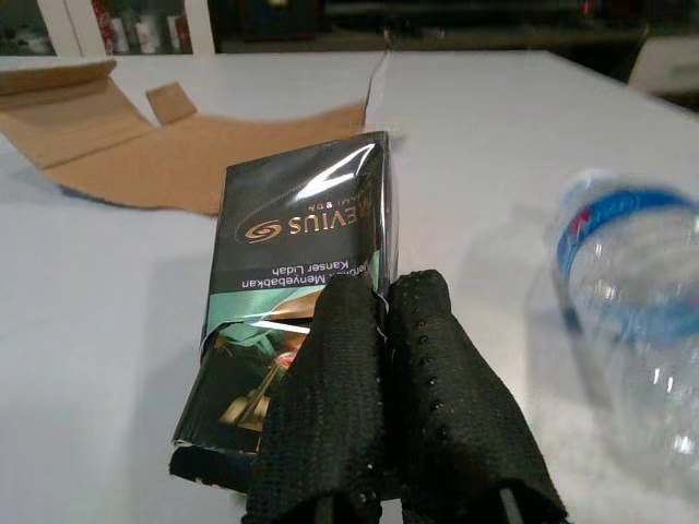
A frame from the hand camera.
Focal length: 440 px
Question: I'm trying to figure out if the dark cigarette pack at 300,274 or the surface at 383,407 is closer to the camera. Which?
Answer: The surface at 383,407.

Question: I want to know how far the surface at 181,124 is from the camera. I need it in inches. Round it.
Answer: ~14 inches.

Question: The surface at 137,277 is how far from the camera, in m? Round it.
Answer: ~0.20 metres.

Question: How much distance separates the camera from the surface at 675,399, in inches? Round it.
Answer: ~5 inches.

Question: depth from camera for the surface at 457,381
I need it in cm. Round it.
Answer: ~6 centimetres.

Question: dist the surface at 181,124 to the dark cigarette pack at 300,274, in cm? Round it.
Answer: ~29 centimetres.

